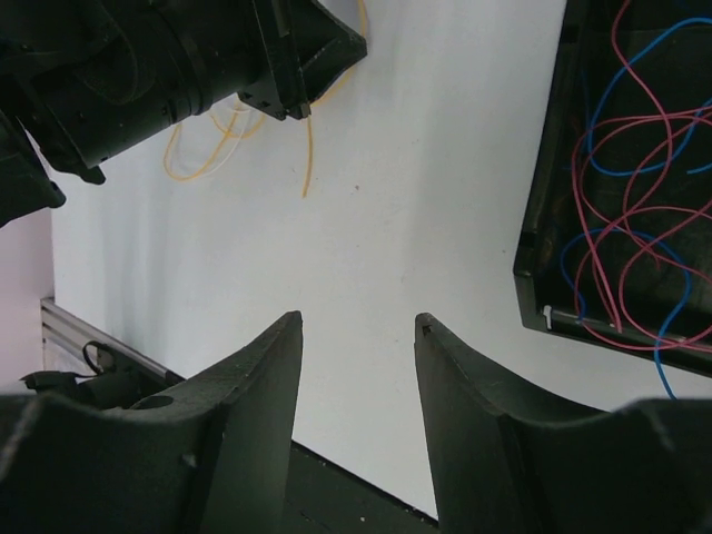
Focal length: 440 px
Can you tell me the distance from the gripper's fingers to the black two-compartment box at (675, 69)? A rough figure will do. Spell it out. Answer: twenty-two centimetres
